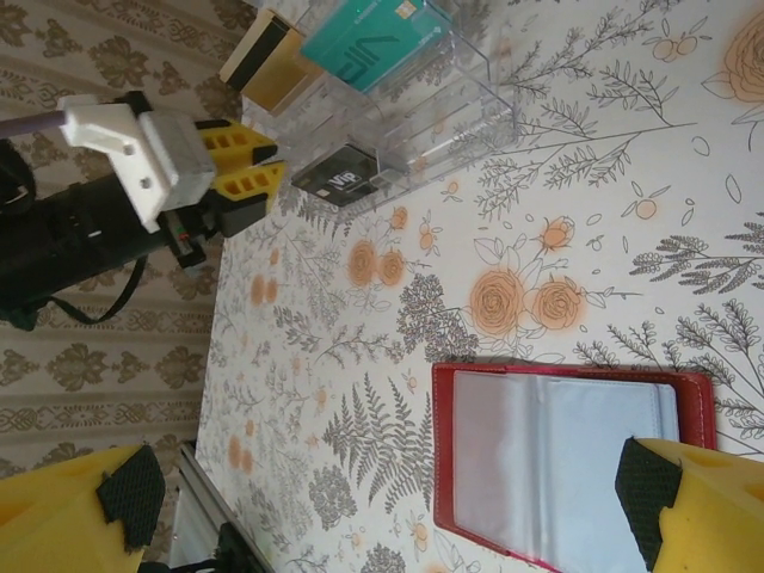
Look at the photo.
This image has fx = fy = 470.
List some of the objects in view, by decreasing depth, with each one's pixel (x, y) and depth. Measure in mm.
black card: [342, 178]; 381 mm
clear plastic organizer: [445, 108]; 335 mm
teal card: [362, 41]; 290 mm
red card holder wallet: [694, 392]; 194 mm

